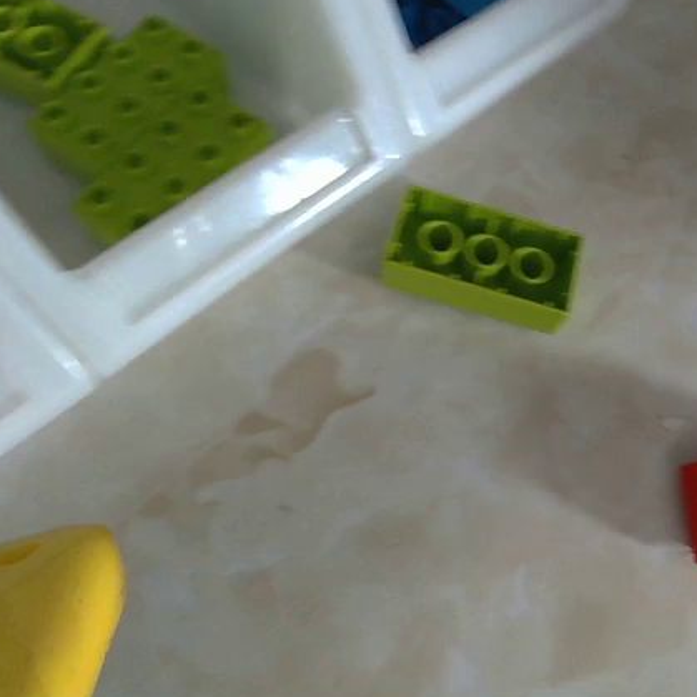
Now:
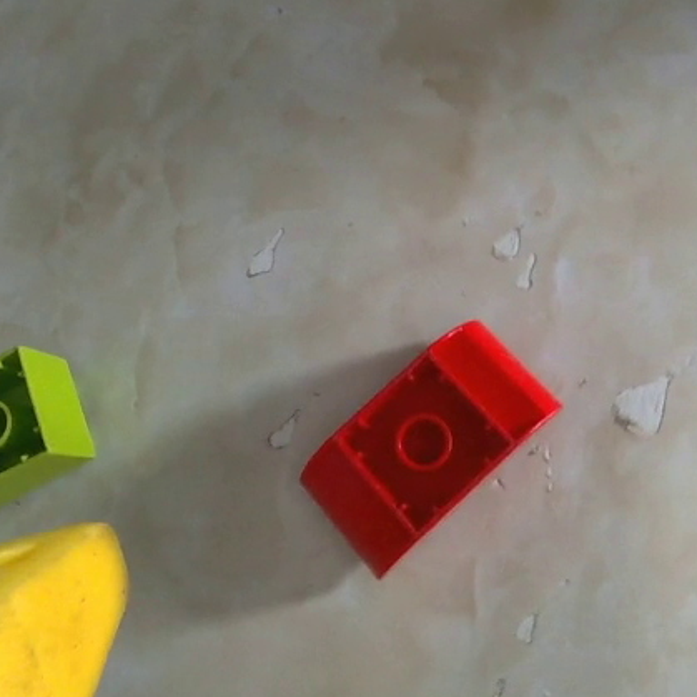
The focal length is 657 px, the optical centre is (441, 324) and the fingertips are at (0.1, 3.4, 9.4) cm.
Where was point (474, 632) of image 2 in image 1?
out of view
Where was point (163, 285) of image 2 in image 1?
[648, 269]
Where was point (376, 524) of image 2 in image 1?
out of view
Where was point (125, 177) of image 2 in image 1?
[662, 183]
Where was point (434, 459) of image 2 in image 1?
out of view
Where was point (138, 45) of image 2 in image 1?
out of view
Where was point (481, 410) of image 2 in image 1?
out of view
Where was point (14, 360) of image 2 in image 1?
[572, 241]
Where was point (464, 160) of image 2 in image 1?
out of view
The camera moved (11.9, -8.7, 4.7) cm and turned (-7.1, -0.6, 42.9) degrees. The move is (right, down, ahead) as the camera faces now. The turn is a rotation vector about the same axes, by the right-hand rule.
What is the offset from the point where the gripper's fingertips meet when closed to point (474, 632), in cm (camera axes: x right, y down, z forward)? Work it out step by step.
Same point in image 1: out of view, so can't triangulate
Depth by eye ~ 16.1 cm
Right of the camera = (x - centre x) * depth / focal length = (474 - 441) * 16.1 / 657 = 0.8 cm
Down from the camera = (y - centre y) * depth / focal length = (632 - 324) * 16.1 / 657 = 7.5 cm
From the fingertips = (right, down, depth) - fingertips = (0.8, 7.5, 16.1) - (0.1, 3.4, 9.4) = (0.7, 4.1, 6.7) cm
If I closed now, would that point be between the fingertips? no
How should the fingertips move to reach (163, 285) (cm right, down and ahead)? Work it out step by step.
Same point in image 1: (648, 269)
Lens distortion: small
Without the rotation = (648, 269) rotated by (7.1, 0.6, -42.9) degrees = (536, 59)
Parallax in x = 536 - 163 = 373 px
Pixels from centre = 536 - 441 = 95 px
Depth = (focal length * move right - pixels from centre * move ahead) / parallax = (657 * 11.9 - 95 * 4.7) / 373 = (7818.3 - 446.5) / 373 = 7371.8 / 373 = 19.8 cm
Right of the camera = (x - centre x) * depth / focal length = (163 - 441) * 19.8 / 657 = -8.4 cm
Down from the camera = (y - centre y) * depth / focal length = (285 - 324) * 19.8 / 657 = -1.2 cm
From the fingertips = (right, down, depth) - fingertips = (-8.4, -1.2, 19.8) - (0.1, 3.4, 9.4) = (-8.5, -4.6, 10.4) cm
If I closed now, would that point be between the fingertips? no
